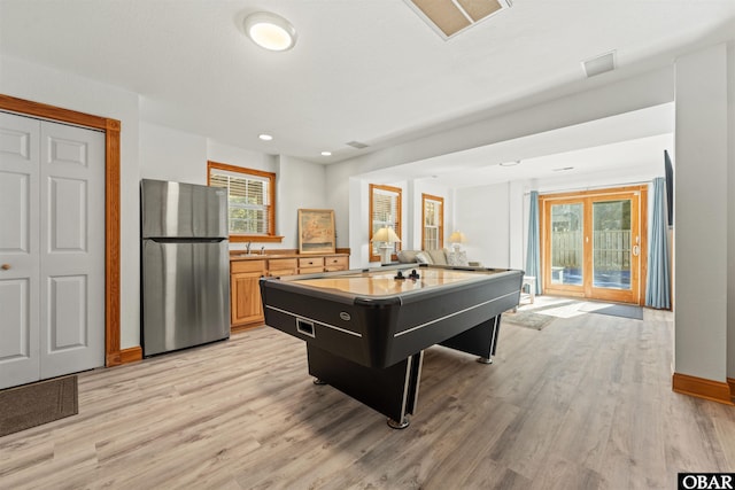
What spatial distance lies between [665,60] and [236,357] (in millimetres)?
4469

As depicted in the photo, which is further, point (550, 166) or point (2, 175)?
point (550, 166)

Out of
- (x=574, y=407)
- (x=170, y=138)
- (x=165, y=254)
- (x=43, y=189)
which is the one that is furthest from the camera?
(x=170, y=138)

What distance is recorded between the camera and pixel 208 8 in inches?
72.3

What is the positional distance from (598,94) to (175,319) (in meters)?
4.62

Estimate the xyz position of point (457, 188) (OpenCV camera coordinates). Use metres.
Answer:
(2.25, -1.41, 7.59)

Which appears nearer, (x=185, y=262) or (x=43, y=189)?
(x=43, y=189)

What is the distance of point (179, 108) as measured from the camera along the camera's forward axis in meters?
3.18

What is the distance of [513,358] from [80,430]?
3381mm

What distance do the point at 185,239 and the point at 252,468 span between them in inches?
99.4

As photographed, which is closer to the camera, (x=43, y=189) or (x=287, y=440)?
(x=287, y=440)

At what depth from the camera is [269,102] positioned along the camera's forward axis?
3074 mm

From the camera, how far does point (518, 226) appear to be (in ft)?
21.7

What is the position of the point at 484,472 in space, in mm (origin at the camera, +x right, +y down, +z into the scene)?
(577, 1125, 1501)

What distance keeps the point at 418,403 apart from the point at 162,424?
1.67m

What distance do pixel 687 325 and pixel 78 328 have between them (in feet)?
16.2

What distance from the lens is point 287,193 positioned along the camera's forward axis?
16.4 ft

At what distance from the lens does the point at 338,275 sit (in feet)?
9.04

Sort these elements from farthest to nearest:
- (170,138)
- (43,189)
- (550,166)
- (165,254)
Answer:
(550,166), (170,138), (165,254), (43,189)

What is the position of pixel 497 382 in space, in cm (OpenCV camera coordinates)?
(106, 112, 247)

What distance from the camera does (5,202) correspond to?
234 cm

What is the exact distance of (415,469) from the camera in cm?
152

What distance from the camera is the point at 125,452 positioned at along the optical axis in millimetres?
1653
